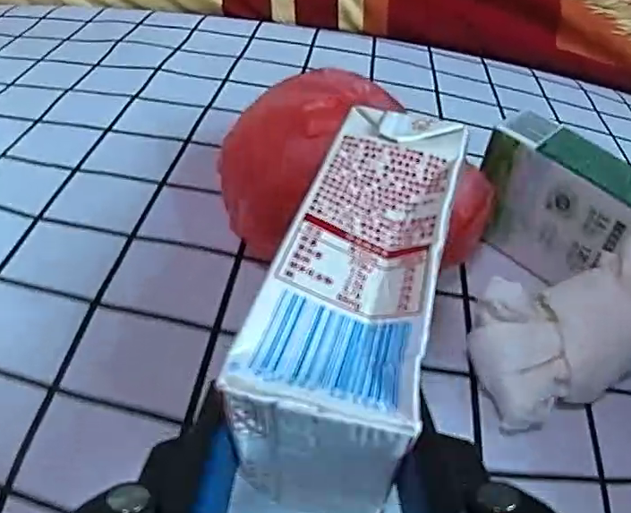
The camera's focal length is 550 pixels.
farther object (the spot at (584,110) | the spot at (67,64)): The spot at (584,110)
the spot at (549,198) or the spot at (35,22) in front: The spot at (549,198)
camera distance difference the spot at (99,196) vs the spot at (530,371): 6.5 cm
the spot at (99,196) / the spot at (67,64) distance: 15.9 cm
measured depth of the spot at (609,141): 34.8 cm
